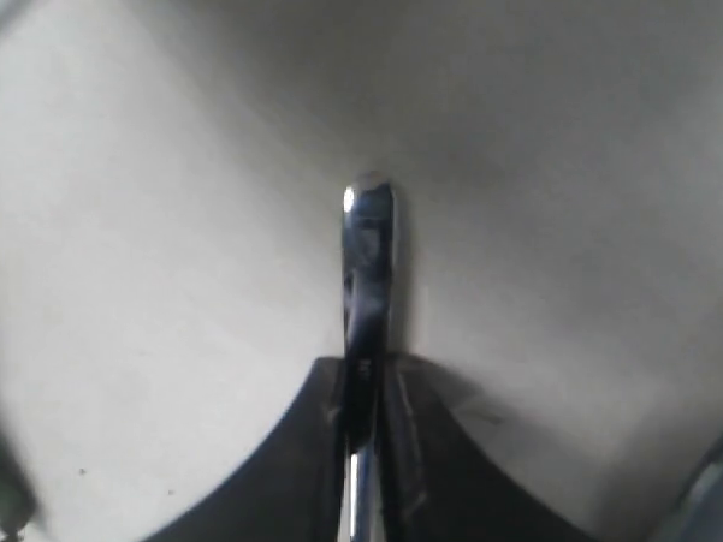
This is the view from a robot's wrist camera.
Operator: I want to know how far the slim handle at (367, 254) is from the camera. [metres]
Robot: The slim handle at (367, 254) sits about 0.103 metres away.
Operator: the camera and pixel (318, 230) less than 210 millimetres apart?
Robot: Yes.
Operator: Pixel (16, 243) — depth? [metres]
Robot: Depth: 0.119 metres.
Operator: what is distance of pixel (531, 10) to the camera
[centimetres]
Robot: Somewhere near 9.0 centimetres.
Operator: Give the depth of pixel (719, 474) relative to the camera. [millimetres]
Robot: I'd estimate 108 millimetres.
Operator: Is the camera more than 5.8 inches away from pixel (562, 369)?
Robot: No.
